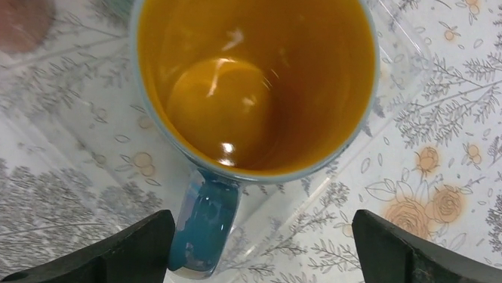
> How far away from the viewer does the mug at <272, 111> sit in cm? Tell me briefly.
The range from the camera to the mug at <272, 111> is 19.1 cm.
